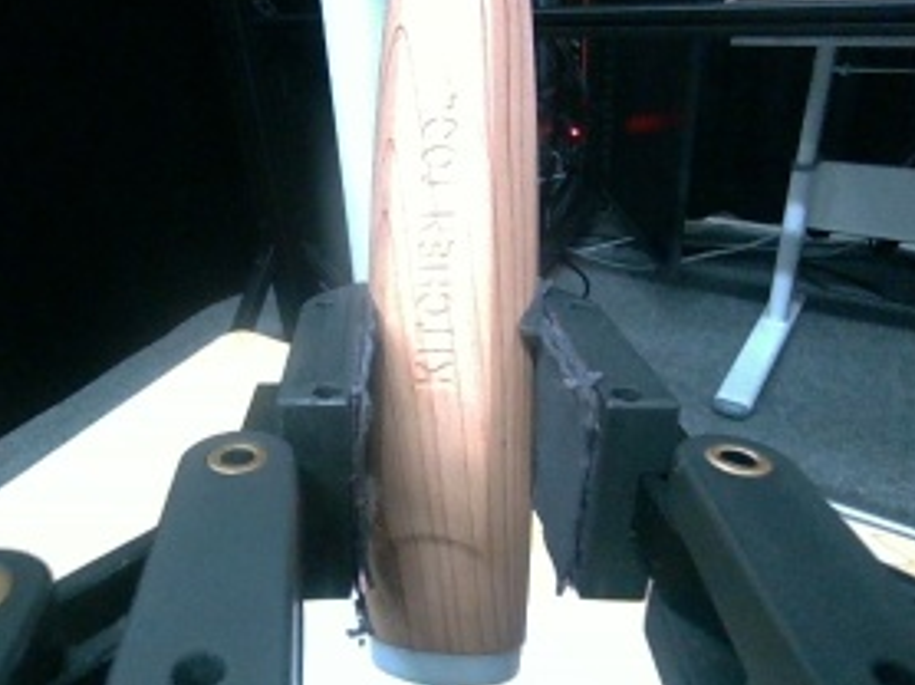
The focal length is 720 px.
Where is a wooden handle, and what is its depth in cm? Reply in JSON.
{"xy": [455, 136], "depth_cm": 9.2}
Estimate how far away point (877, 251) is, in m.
1.81
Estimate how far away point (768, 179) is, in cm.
188.1
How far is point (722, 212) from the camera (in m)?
1.99
